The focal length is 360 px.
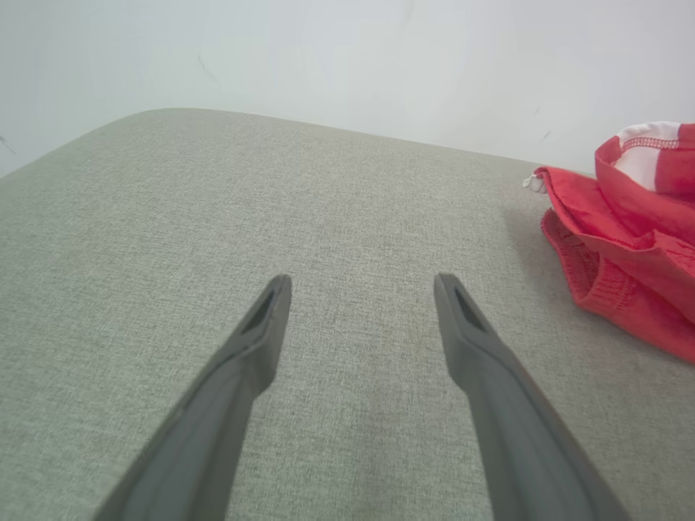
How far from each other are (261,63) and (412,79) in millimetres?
243

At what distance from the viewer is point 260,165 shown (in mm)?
323

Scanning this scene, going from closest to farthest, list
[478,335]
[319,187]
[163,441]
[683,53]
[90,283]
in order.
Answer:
[163,441] → [478,335] → [90,283] → [319,187] → [683,53]

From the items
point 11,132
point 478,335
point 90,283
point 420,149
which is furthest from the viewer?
point 11,132

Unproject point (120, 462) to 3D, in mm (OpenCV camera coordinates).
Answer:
(-94, 84, 141)

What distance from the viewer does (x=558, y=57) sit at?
52.2 cm

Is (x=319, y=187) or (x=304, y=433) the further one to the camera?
(x=319, y=187)

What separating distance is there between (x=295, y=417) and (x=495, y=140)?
23.46 inches

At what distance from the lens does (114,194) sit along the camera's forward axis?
0.888 feet

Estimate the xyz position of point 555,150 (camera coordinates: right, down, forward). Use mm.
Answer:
(366, -193, 601)

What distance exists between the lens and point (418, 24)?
1.711 feet

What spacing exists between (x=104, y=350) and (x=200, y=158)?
0.21 metres

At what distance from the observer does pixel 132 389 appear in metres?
0.16

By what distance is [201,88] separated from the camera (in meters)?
0.60

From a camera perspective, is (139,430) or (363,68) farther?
(363,68)

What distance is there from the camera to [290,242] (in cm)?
23.8

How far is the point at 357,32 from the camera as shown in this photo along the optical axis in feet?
1.76

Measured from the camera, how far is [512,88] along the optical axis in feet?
1.82

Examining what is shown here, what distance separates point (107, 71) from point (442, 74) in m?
0.56

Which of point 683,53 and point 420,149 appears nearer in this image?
point 420,149

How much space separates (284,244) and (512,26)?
1.696ft

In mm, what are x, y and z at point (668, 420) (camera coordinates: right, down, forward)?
(171, 85, 169)

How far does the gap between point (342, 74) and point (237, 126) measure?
24.5 centimetres
